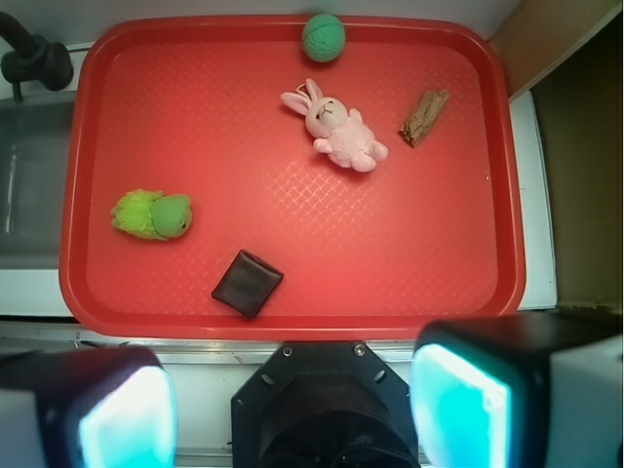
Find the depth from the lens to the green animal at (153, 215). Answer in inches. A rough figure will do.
Approx. 11 inches.
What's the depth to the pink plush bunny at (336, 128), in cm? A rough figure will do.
Approx. 28 centimetres.
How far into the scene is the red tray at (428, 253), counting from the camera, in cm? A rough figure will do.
Approx. 30 centimetres.
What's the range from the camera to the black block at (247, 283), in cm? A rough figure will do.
Approx. 27 centimetres.
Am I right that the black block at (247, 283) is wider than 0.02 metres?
Yes.
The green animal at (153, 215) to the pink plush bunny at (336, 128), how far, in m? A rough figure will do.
Approx. 0.17 metres.
